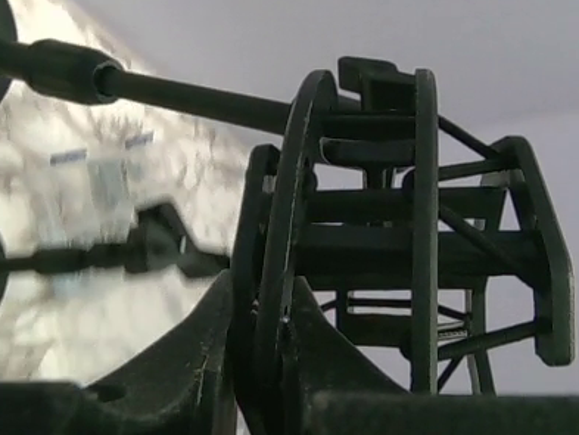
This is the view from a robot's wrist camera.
So how far away from us is the spot at (211,251) in this picture? about 380 mm
Say how far the spot at (335,236) is from the spot at (86,230). about 512 mm
How far apart are the spot at (349,273) and the spot at (183,186) in real space, point to point? about 683 mm
What distance separates the spot at (112,22) from the camera? about 672 mm
Which sits in front relative to the camera, the spot at (183,186) or the spot at (335,236)? the spot at (335,236)
From this vantage point, how far off is the spot at (529,129)? about 878 mm
If you measured from the camera, how much farther would the spot at (86,230) be than the spot at (349,273)? about 462 mm
Tell me how far it is between the spot at (211,251) and the spot at (112,22). about 415 mm
